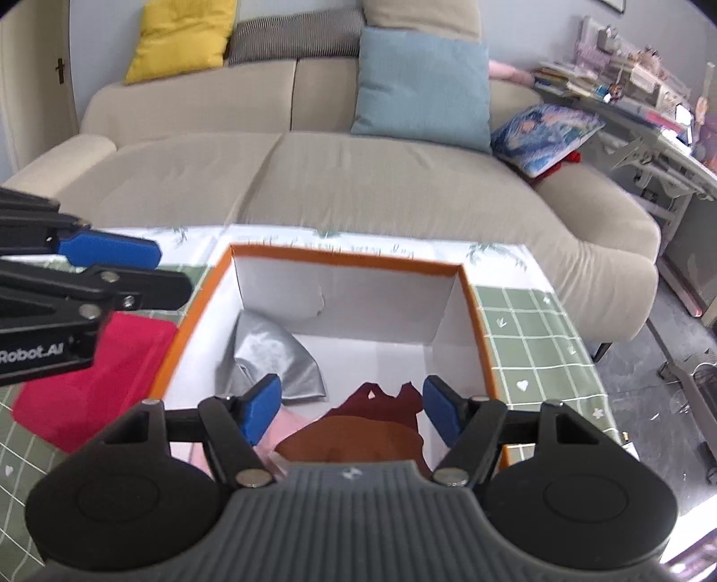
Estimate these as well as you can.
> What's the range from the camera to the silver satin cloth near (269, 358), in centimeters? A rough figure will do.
Close to 29 cm.
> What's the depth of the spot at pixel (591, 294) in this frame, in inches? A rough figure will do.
It's 24 in away.
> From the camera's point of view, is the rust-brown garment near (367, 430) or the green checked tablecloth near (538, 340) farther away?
The green checked tablecloth sits farther back.
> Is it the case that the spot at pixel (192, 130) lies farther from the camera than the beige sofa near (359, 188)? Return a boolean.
True
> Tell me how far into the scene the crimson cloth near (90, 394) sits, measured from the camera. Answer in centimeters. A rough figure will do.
The crimson cloth near (90, 394) sits about 16 cm away.
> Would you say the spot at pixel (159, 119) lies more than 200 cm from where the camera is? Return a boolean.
False
